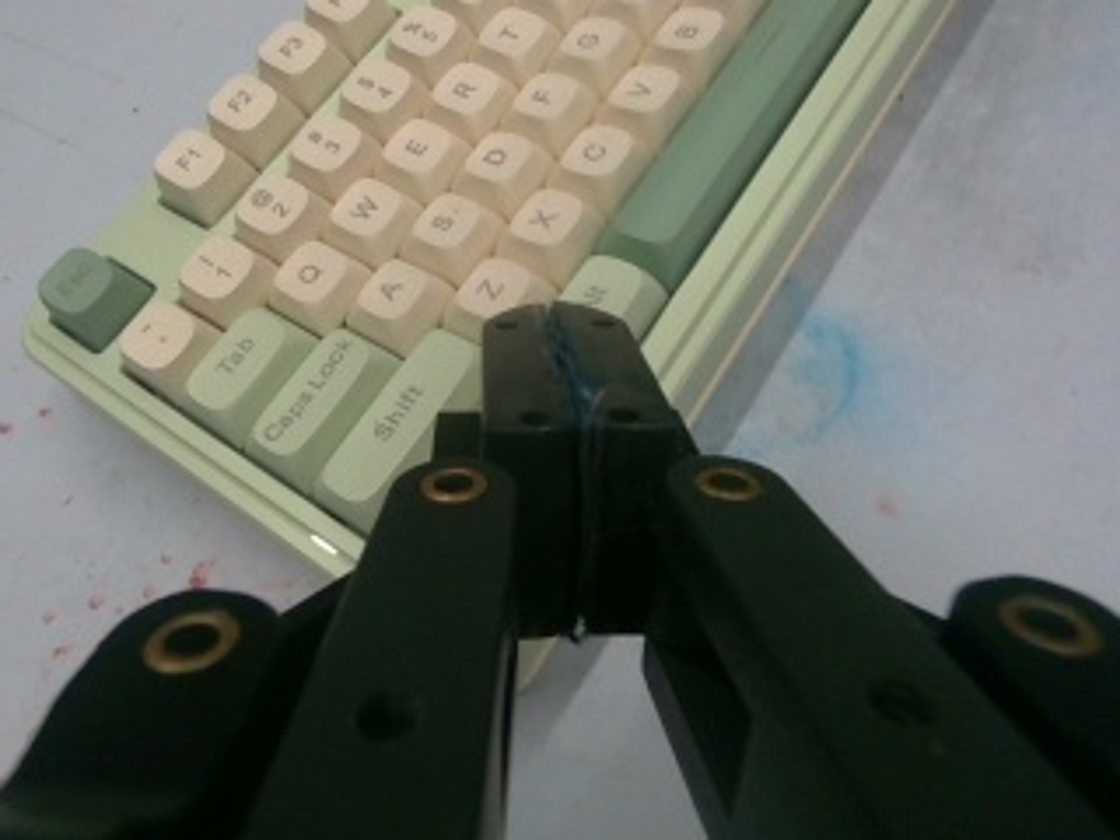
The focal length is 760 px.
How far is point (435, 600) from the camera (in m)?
0.06
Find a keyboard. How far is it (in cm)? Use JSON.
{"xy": [453, 162], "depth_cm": 16.8}
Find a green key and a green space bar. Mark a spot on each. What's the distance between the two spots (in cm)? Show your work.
Green key: at (92, 292), depth ≈ 16.4 cm
Green space bar: at (670, 218), depth ≈ 14.7 cm
Difference in the image plane ≈ 12.2 cm
Depth difference = 16.4 - 14.7 = 1.7 cm
Straight-line distance = √(difference in the image plane² + depth difference²) = √(12.2² + 1.7²) = 12.3 cm
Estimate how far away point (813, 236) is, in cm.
17.0
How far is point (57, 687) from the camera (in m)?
0.17
